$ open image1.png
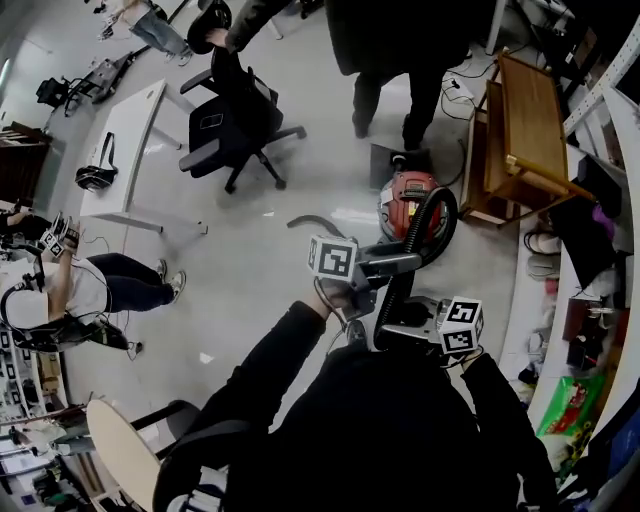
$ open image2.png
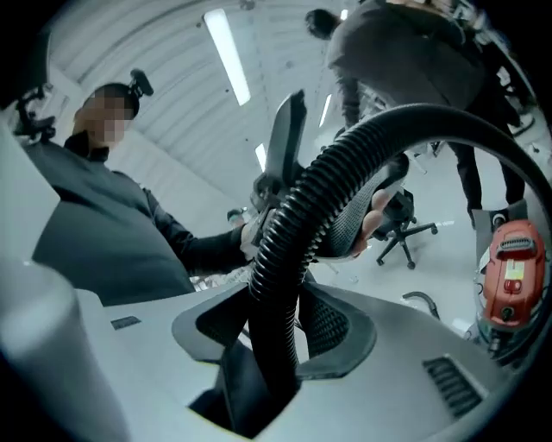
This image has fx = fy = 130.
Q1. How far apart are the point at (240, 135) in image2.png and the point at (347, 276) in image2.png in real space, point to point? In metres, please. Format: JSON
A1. {"value_m": 3.08}

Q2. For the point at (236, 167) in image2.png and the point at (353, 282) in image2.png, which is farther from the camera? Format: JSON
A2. {"value": "point at (236, 167) in image2.png"}

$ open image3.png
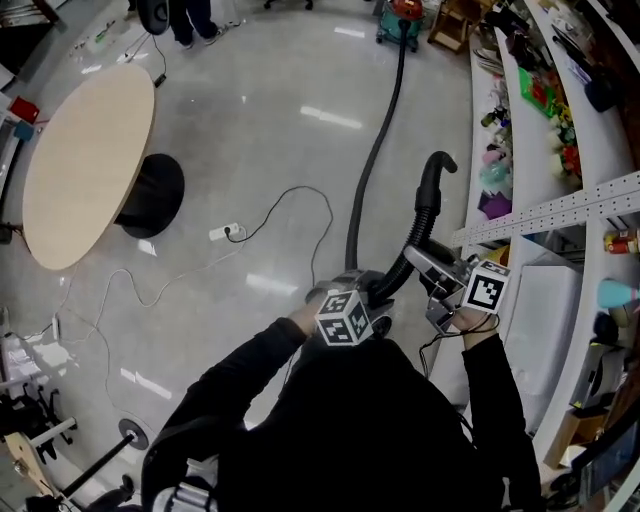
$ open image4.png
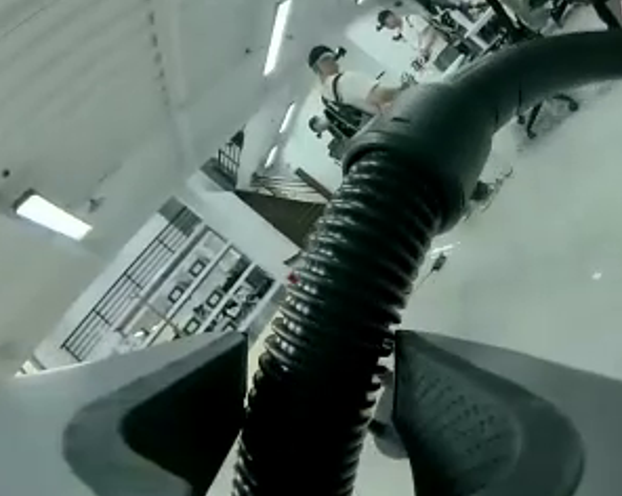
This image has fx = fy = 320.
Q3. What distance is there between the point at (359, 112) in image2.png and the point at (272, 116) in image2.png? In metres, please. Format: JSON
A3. {"value_m": 2.72}

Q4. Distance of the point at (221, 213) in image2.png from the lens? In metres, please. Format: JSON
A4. {"value_m": 3.94}

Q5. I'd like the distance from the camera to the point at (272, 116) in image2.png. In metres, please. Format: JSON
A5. {"value_m": 2.54}

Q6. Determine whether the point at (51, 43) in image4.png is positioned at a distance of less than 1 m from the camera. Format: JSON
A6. {"value": false}

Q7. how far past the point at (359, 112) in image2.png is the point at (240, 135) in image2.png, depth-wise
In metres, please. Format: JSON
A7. {"value_m": 1.86}

